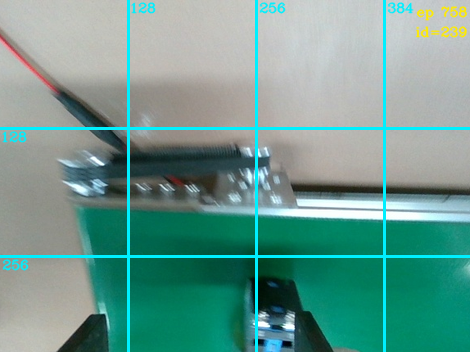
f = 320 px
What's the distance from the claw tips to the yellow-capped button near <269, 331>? Roughly 3.7 centimeters
